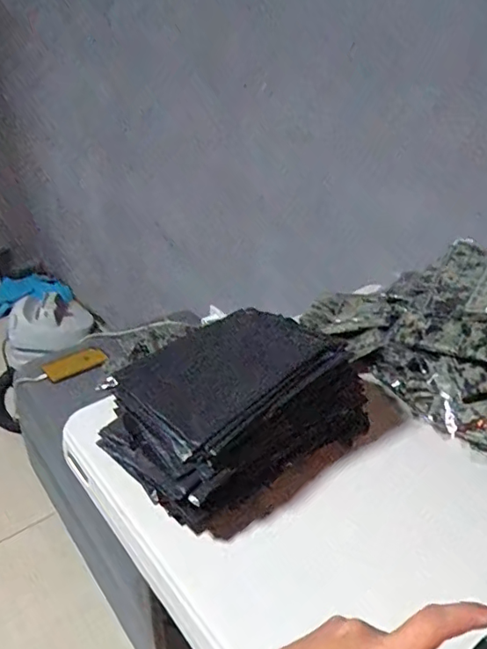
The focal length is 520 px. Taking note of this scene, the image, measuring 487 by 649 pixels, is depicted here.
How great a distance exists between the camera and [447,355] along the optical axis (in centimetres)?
60.4

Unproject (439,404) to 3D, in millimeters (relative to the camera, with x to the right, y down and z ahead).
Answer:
(225, 92, 599)

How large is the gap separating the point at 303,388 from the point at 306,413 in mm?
30

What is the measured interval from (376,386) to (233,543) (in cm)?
30.4

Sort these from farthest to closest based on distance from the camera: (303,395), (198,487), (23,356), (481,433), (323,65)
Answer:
(23,356)
(323,65)
(481,433)
(303,395)
(198,487)

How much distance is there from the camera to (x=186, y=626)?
476mm

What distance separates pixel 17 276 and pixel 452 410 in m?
2.327

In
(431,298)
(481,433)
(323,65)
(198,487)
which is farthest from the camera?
(323,65)

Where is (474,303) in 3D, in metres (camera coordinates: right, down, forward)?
(0.266, -0.024, 0.598)

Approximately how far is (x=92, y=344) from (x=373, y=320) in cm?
86.0

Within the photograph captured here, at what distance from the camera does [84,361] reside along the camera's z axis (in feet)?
4.280

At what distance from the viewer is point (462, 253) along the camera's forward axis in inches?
26.34

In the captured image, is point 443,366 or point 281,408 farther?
point 443,366

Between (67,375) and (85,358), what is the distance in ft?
0.202

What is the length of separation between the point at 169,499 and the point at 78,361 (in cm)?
90.6

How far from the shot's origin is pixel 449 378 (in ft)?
1.957

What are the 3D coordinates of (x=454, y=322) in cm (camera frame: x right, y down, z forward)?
(24.7, -0.3, 60.6)

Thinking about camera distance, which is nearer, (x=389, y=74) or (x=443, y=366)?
(x=443, y=366)

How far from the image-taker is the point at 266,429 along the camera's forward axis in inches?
19.22

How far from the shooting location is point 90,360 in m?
1.313

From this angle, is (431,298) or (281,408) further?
(431,298)

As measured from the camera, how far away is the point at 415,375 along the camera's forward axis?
63.1 centimetres

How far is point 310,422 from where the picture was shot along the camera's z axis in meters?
0.538
